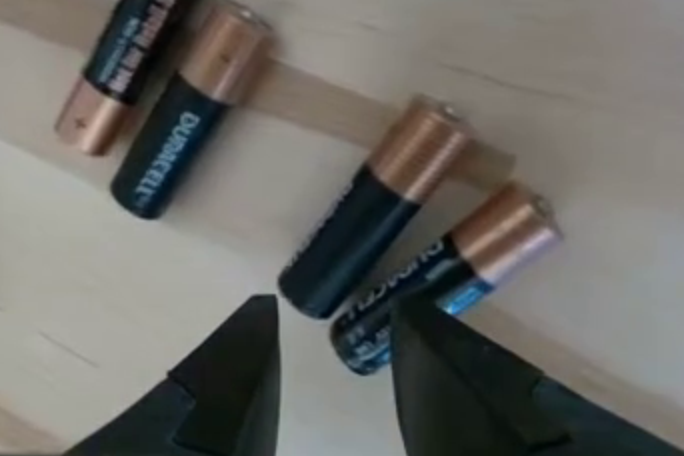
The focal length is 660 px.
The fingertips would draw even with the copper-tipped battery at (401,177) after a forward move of 18 millimeters.
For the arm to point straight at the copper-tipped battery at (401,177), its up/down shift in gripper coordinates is 21 millimeters up.
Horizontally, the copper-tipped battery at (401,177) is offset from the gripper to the right.
